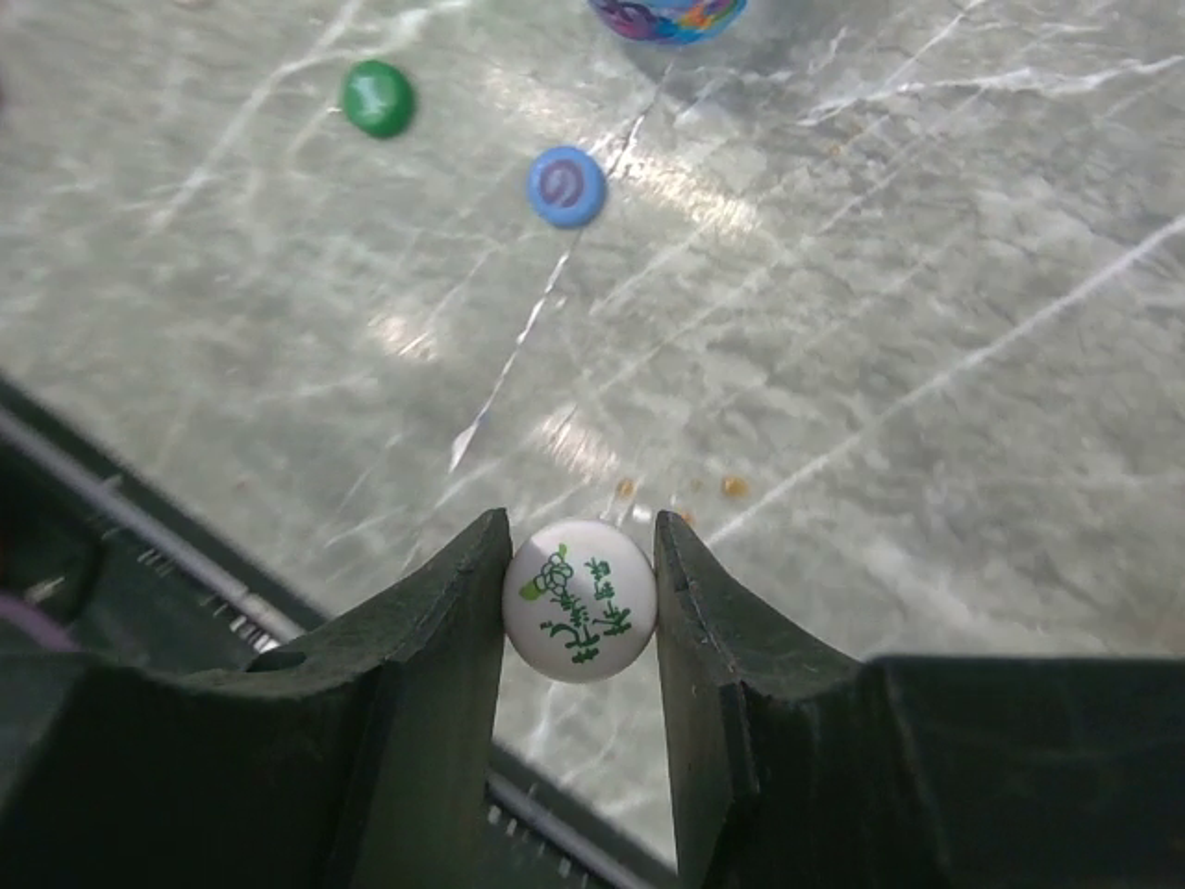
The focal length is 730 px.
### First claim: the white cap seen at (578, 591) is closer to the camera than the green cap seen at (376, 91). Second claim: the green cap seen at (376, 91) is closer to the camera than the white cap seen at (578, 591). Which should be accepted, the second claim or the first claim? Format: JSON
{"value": "the first claim"}

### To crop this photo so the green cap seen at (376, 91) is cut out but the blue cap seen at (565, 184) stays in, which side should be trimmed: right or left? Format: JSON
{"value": "left"}

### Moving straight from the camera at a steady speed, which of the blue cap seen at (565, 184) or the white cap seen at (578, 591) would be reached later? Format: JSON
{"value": "the blue cap"}

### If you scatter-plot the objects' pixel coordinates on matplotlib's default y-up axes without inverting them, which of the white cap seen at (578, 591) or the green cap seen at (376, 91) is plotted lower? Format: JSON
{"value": "the green cap"}

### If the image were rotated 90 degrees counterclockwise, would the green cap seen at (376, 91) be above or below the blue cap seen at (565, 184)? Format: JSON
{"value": "below"}

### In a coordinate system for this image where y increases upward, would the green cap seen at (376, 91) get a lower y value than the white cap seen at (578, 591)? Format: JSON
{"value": "no"}

